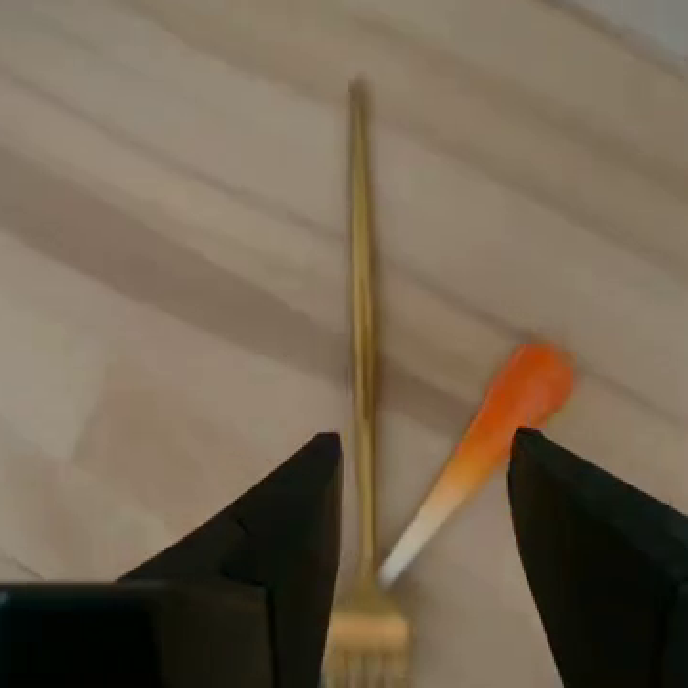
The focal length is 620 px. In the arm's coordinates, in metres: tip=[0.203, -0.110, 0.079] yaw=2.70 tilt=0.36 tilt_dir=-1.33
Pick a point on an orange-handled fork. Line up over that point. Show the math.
Orange-handled fork: pixel (478, 450)
Going straight down, the gripper lands at: (472, 382)
Error right in the image ≈ 0.002 m
Error up in the image ≈ -0.021 m
Image right, in the arm's axes = (cos(yaw), sin(yaw)) = (cos(2.70), sin(2.70)) = (-0.904, 0.427)
Image up, in the arm's axes = (-sin(yaw), cos(yaw)) = (-0.427, -0.904)
Move = error right × image right + error up × image up = 0.002 × (-0.904, 0.427) + (-0.021) × (-0.427, -0.904) = (0.007, 0.020) m
Goal = tip + move = (0.203, -0.110) + (0.007, 0.020) = (0.210, -0.090) m
Length of the move = √(0.007² + 0.020²) = 0.021 m
Lined up to begin with (within 0.02 m)? 0.021 ≥ 0.02, so no
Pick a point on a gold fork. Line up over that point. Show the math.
Gold fork: pixel (362, 364)
Going straight down, the gripper lands at: (472, 382)
Error right in the image ≈ -0.034 m
Error up in the image ≈ 0.005 m
Image right, in the arm's axes = (cos(yaw), sin(yaw)) = (cos(2.70), sin(2.70)) = (-0.904, 0.427)
Image up, in the arm's axes = (-sin(yaw), cos(yaw)) = (-0.427, -0.904)
Move = error right × image right + error up × image up = -0.034 × (-0.904, 0.427) + 0.005 × (-0.427, -0.904) = (0.029, -0.019) m
Goal = tip + move = (0.203, -0.110) + (0.029, -0.019) = (0.232, -0.129) m
Length of the move = √(0.029² + (-0.019)²) = 0.035 m
Lined up to begin with (within 0.02 m)? 0.035 ≥ 0.02, so no
